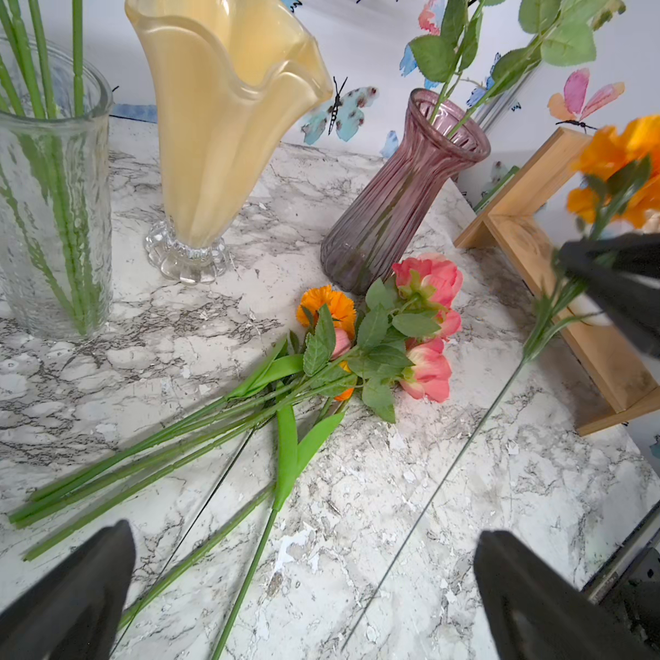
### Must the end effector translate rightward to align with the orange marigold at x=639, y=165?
Yes

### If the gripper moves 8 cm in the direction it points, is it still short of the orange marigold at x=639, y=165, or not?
Yes

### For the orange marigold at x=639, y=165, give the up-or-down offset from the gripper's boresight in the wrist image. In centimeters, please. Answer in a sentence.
In gripper coordinates, the vertical delta from the gripper's pointing axis to the orange marigold at x=639, y=165 is 7.4 cm up.

